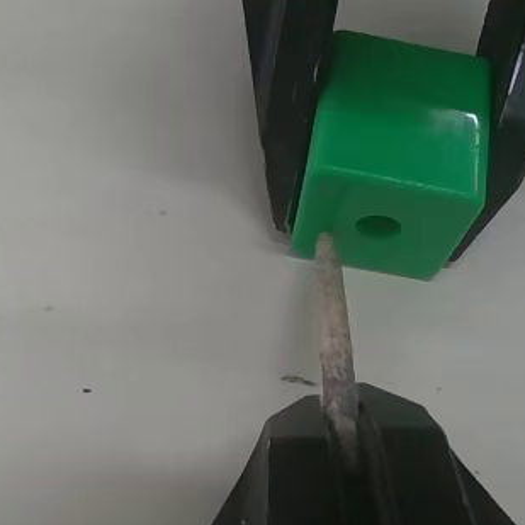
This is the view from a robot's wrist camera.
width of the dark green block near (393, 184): 3 cm.
